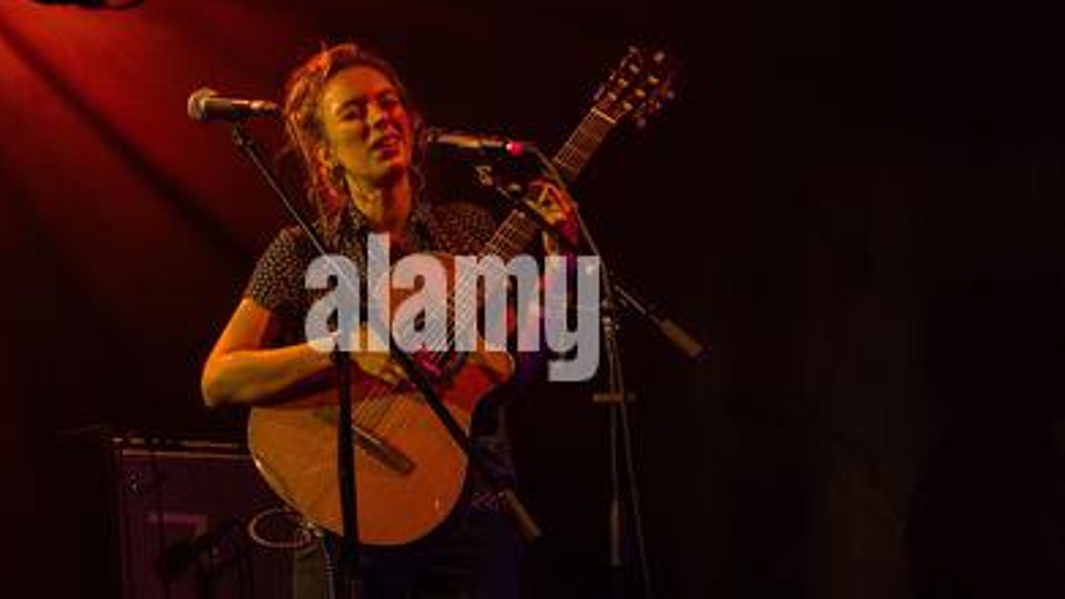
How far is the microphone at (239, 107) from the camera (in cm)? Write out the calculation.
Edges: (186, 104), (280, 107)
True size across the line of sight ≈ 20.0 cm
Size in pixels = sqrt((280 - 186)^2 + (107 - 104)^2) = 94 px
Focal length ≈ 1470 px
Depth = focal length * true size / size in pixels = 1470 * 20.0 / 94 = 312.8 cm
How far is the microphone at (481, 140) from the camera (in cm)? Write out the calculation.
Edges: (426, 135), (535, 148)
True size across the line of sight ≈ 23.2 cm
Size in pixels = sqrt((535 - 426)^2 + (148 - 135)^2) = 110 px
Depth = focal length * true size / size in pixels = 1470 * 23.2 / 110 = 310.0 cm
